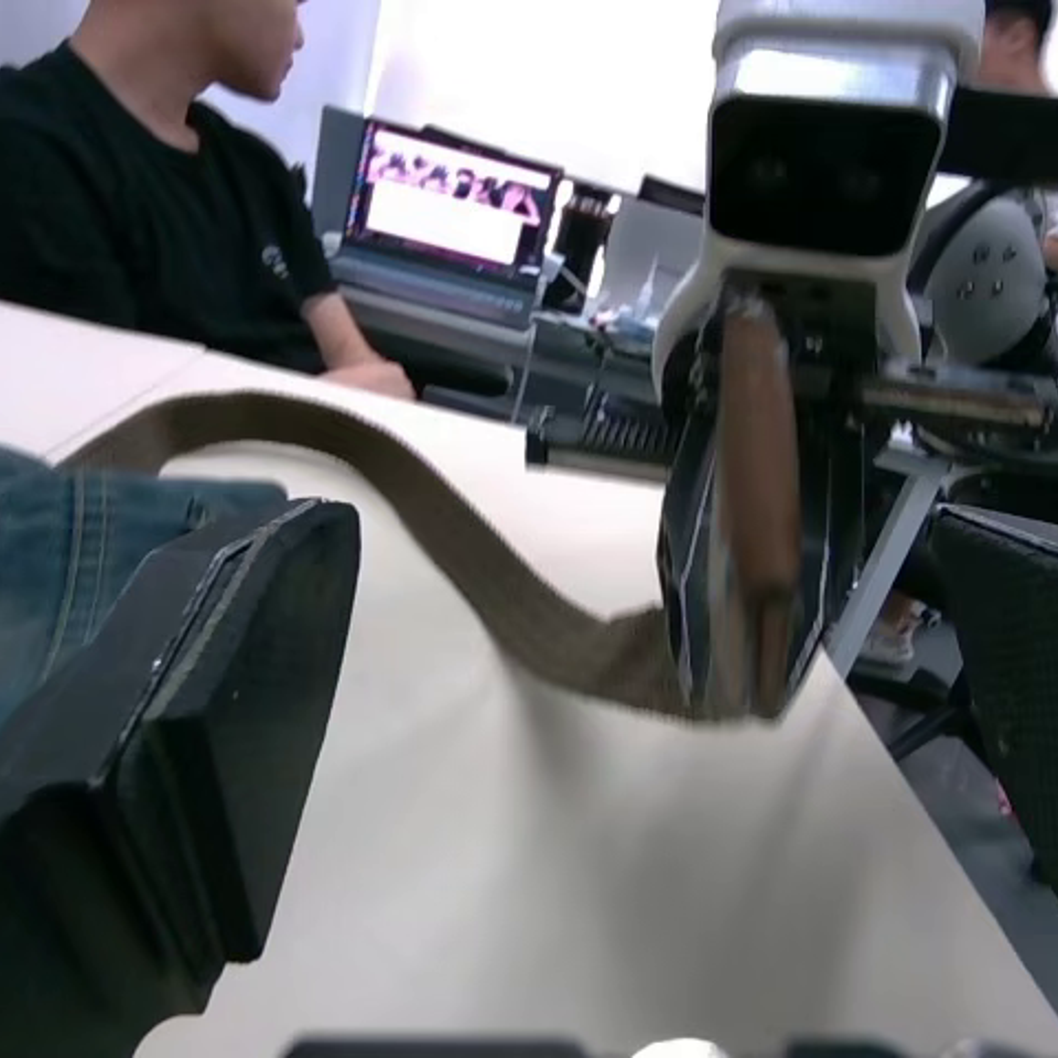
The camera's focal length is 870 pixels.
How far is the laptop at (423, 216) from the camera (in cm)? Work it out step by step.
Real size ≈ 32.0 cm
Edges: (351, 198), (543, 246)
Size in pixels = √((543 - 351)² + (246 - 198)²) = 198 px
Depth = focal length × real size / size in pixels = 870 × 32.0 / 198 = 140.6 cm
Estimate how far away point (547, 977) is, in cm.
21.5
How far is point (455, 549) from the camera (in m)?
0.393
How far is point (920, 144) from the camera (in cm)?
15.0
